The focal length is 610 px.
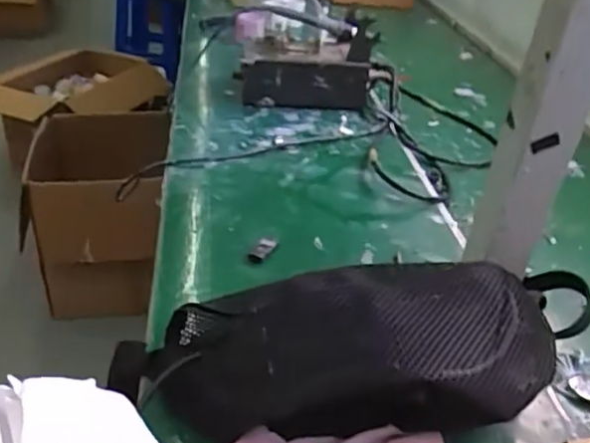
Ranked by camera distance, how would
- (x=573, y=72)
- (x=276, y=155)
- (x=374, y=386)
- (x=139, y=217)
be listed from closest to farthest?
(x=374, y=386), (x=573, y=72), (x=276, y=155), (x=139, y=217)

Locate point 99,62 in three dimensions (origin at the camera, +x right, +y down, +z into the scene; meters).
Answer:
(-0.859, -0.699, 2.686)

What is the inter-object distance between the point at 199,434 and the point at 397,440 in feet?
0.420

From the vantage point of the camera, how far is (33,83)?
2479 millimetres

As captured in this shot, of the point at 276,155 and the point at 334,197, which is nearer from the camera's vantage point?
the point at 334,197

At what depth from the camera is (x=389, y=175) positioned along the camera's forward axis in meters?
0.738

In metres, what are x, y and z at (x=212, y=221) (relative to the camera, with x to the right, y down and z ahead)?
(-0.085, 0.000, 0.624)

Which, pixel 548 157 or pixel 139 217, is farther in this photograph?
pixel 139 217

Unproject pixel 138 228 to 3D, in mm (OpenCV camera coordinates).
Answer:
(-368, 16, 1420)

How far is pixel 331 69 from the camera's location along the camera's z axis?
893 millimetres

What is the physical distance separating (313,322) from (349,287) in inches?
1.35

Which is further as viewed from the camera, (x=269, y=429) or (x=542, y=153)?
(x=542, y=153)

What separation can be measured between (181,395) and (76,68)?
8.099ft

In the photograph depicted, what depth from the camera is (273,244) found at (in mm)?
580

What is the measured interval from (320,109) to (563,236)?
38.6 cm

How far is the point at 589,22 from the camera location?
411 millimetres

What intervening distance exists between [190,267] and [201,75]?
0.550 m

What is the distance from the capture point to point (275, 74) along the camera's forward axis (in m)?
0.868

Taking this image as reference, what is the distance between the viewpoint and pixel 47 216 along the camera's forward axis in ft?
4.729

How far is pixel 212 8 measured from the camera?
1.359 meters

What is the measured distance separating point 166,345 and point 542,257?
1.373ft

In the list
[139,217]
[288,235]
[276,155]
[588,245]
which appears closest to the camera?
[288,235]

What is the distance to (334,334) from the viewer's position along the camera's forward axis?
15.54 inches
